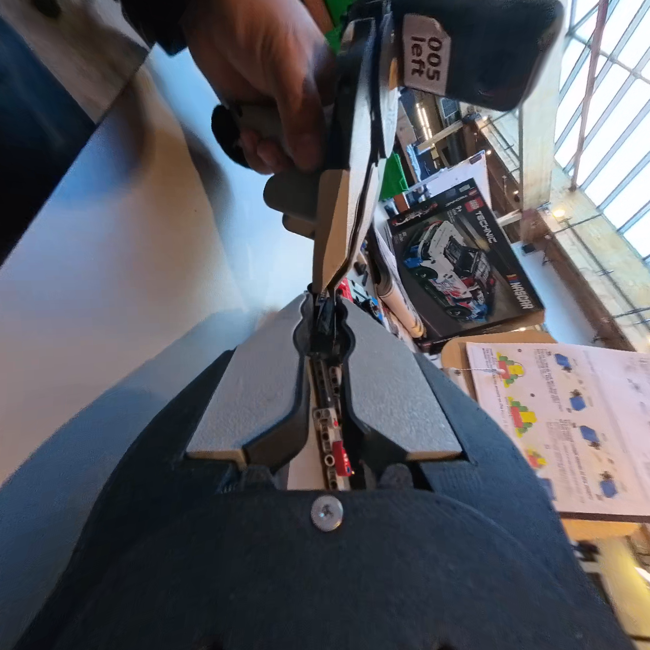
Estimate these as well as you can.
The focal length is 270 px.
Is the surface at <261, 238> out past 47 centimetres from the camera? no
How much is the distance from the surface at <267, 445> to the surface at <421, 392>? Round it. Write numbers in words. five centimetres
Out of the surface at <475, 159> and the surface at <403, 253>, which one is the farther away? the surface at <475, 159>
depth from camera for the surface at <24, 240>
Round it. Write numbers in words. ten centimetres
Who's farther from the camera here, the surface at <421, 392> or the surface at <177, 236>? the surface at <177, 236>
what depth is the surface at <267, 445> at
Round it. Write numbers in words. seven centimetres
